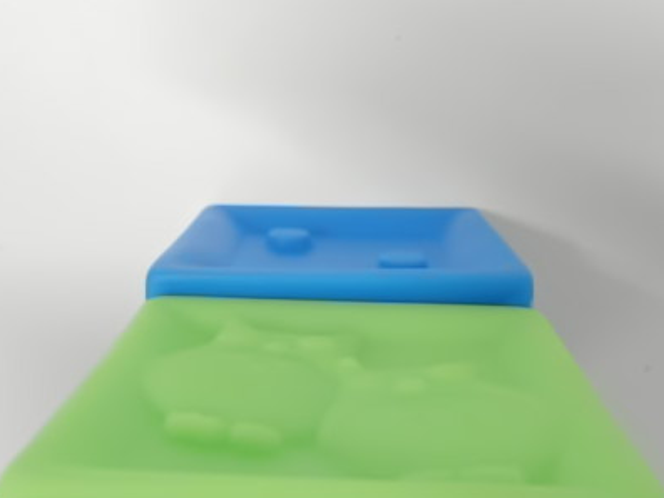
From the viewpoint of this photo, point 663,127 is sixteen centimetres away.
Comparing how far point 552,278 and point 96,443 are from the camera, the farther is point 552,278.
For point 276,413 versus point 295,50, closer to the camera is point 276,413.
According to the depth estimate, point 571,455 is seven centimetres from the camera.
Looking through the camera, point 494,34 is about sixteen centimetres away.
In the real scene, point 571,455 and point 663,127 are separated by ten centimetres, point to point.
